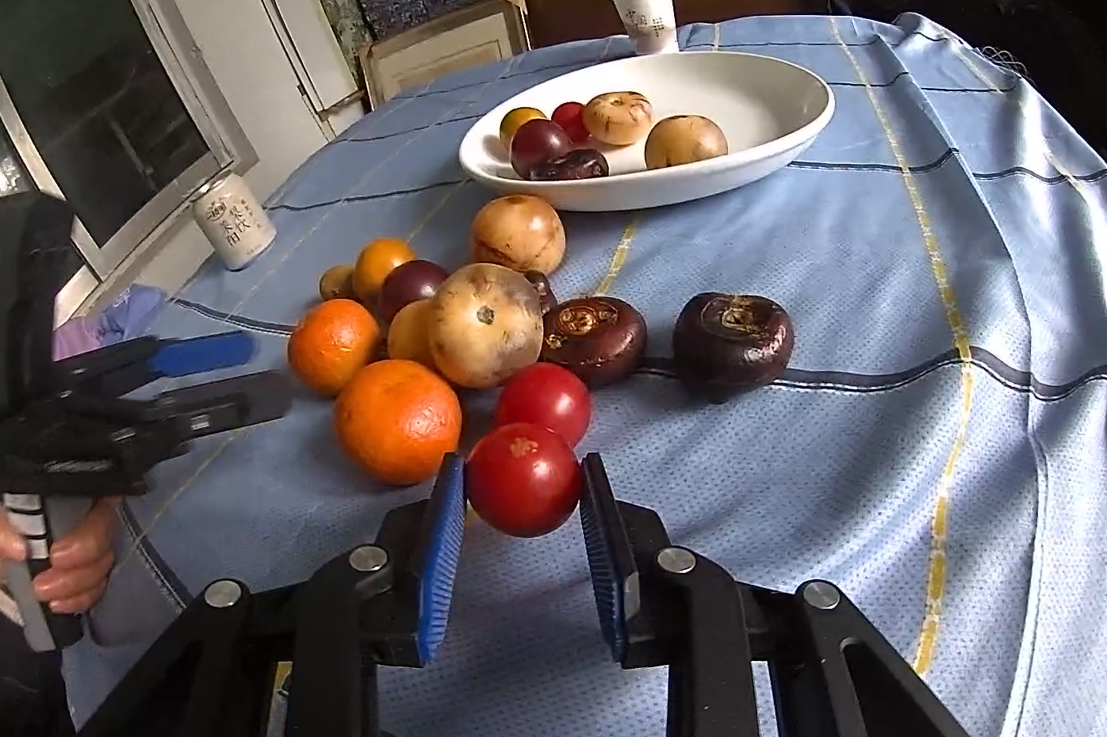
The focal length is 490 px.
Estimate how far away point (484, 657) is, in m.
0.113
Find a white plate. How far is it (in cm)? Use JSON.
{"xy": [769, 106], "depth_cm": 28.9}
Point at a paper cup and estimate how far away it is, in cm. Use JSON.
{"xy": [646, 9], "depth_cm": 43.8}
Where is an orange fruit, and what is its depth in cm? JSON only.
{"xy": [400, 418], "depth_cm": 15.3}
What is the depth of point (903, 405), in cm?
12.3
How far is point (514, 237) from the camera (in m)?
0.215
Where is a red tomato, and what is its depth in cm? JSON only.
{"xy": [522, 478], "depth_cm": 11.1}
